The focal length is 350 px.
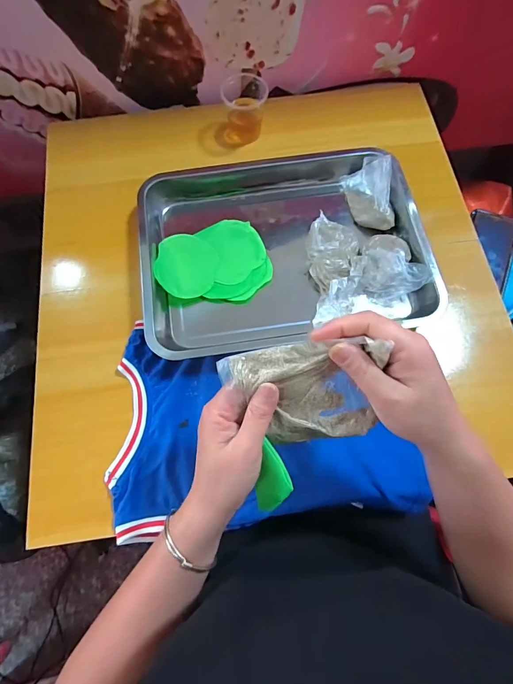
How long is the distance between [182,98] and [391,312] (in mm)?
509

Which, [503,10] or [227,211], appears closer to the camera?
[227,211]

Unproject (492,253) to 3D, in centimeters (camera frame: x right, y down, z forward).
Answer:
(40.4, -15.1, 59.4)

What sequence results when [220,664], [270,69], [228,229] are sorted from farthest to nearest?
[270,69], [228,229], [220,664]

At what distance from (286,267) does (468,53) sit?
1.18 meters

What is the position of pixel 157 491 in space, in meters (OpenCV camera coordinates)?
(-0.110, 0.166, 0.385)

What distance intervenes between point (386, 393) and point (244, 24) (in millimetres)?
588

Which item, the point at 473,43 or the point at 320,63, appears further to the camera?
the point at 473,43

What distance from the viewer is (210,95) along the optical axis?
59.7 centimetres

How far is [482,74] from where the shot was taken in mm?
1067

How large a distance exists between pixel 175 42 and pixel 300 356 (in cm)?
55.7

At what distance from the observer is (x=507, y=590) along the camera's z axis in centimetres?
27.5

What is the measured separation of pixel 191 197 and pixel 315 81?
336 millimetres

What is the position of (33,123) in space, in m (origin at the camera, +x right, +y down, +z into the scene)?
(-0.391, -0.383, 0.610)

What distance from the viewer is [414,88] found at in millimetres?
613

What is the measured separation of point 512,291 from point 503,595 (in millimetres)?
473

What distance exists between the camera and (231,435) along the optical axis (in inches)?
10.22

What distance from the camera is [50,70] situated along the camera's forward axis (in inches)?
21.19

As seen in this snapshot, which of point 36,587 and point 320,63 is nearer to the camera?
point 320,63

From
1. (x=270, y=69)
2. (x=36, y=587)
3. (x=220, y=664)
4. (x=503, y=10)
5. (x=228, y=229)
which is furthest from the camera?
(x=503, y=10)

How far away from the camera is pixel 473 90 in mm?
1103

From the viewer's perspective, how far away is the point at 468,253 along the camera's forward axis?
0.48 meters

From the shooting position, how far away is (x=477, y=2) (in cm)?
104.9
